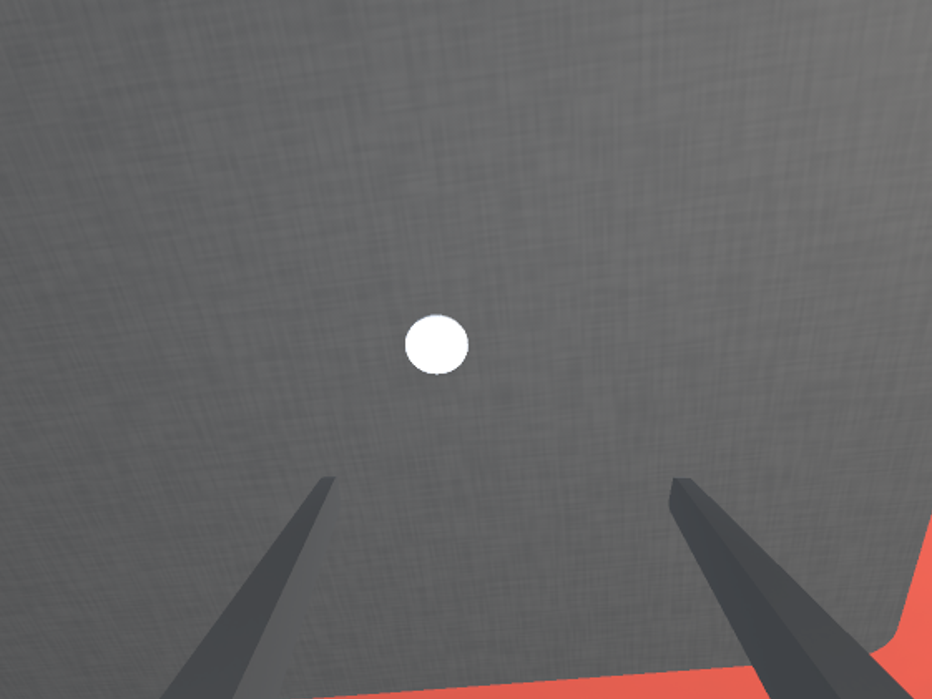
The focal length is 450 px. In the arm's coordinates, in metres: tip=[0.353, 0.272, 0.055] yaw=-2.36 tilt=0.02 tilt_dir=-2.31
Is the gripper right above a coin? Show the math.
Coin: pixel (436, 344)
Where the gripper would land: (493, 418)
Error right in the picture ≈ -0.019 m
Error up in the picture ≈ 0.030 m
Picture right, in the arm's axes = (cos(yaw), sin(yaw)) = (cos(-2.36), sin(-2.36)) = (-0.710, -0.704)
Picture up, in the arm's axes = (-sin(yaw), cos(yaw)) = (0.704, -0.710)
Move = error right × picture right + error up × picture up = -0.019 × (-0.710, -0.704) + 0.030 × (0.704, -0.710) = (0.035, -0.008) m
New position = tip + move = (0.353, 0.272) + (0.035, -0.008) = (0.388, 0.264) m
Distance to move = √(0.035² + (-0.008)²) = 0.036 m
Lined up (within 0.02 m)? 0.036 ≥ 0.02, so no
